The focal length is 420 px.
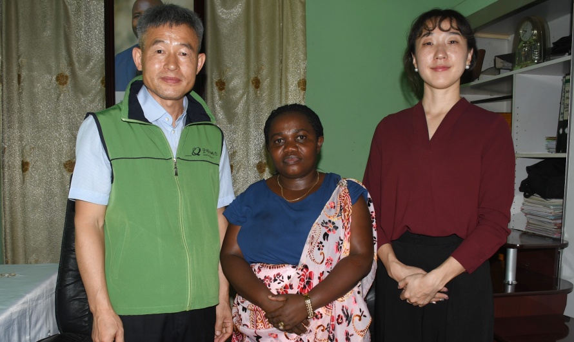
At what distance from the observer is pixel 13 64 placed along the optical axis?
2.73 metres

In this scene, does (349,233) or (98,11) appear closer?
(349,233)

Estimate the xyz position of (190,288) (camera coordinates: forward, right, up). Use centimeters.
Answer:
(130, -30, -36)

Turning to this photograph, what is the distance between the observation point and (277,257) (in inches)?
56.9

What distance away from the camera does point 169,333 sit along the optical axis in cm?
128

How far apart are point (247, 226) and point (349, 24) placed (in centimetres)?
207

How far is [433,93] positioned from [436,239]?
1.65 ft

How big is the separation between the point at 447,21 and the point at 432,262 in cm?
80

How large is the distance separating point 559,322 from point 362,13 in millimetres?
2256

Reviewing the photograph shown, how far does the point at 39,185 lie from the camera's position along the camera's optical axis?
2793 mm

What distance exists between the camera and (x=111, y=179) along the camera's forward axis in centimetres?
123

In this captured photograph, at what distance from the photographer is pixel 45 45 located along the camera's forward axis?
278 centimetres

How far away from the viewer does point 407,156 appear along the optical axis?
4.69 feet

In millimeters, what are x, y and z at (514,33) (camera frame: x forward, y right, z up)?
(2896, 1563, 947)

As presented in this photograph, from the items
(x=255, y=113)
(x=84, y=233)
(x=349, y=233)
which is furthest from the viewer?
(x=255, y=113)

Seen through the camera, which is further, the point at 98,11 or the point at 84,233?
the point at 98,11

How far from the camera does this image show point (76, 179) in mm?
1195

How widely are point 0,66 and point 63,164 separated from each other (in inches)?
28.8

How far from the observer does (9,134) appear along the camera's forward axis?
2.75 meters

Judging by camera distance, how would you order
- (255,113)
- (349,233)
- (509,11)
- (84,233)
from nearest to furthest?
(84,233)
(349,233)
(509,11)
(255,113)

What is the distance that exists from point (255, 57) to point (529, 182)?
1.89 meters

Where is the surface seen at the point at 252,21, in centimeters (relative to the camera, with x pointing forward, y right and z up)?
(291, -24, 103)

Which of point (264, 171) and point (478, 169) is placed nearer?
point (478, 169)
